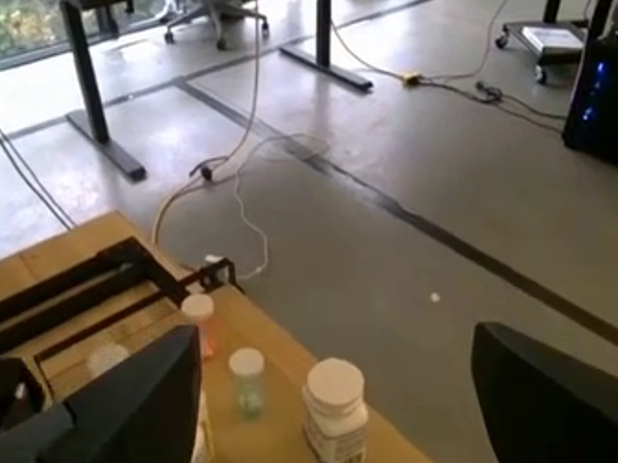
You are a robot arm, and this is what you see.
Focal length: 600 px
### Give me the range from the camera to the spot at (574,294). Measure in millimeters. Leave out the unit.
2046

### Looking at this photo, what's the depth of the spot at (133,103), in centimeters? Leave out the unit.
325.6

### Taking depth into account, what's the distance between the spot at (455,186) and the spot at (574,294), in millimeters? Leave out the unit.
729

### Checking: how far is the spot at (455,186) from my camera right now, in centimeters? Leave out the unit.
258.3

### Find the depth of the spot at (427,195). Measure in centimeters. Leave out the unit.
253.6

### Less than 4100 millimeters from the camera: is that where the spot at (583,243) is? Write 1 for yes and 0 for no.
1

